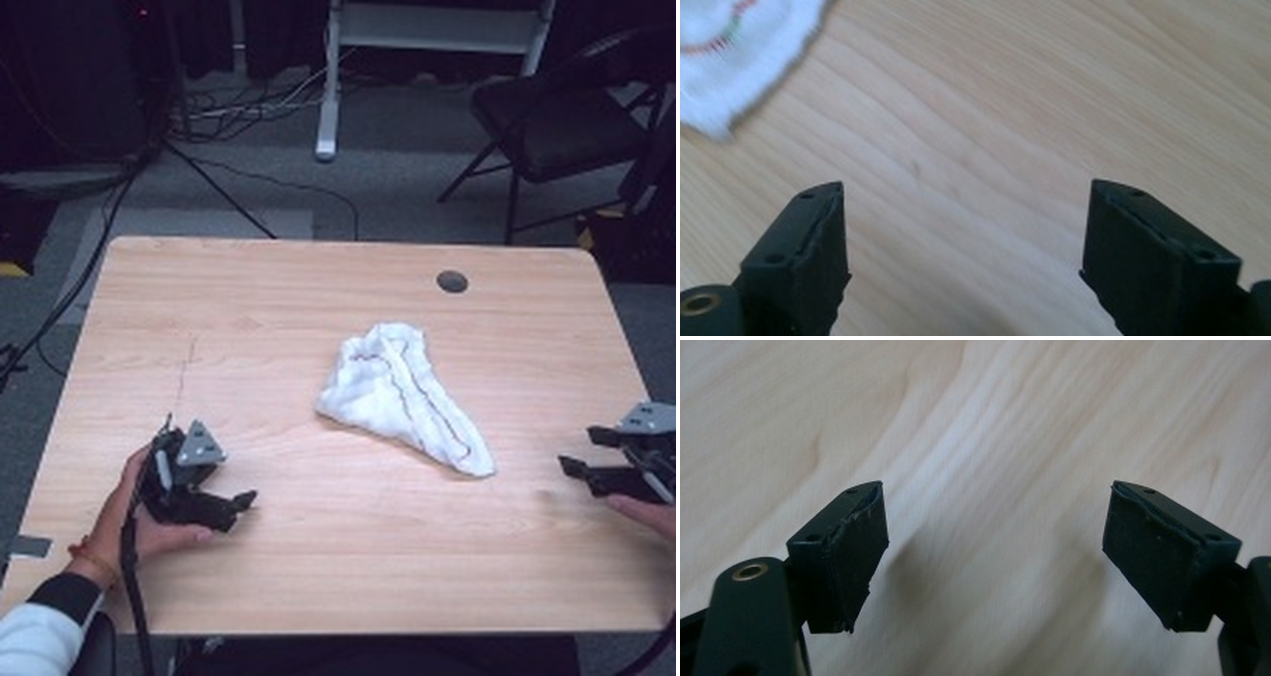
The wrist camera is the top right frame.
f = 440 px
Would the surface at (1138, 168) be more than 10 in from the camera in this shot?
no
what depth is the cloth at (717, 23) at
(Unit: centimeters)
17.6 cm
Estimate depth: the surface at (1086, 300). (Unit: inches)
5.5 in
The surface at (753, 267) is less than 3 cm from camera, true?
no
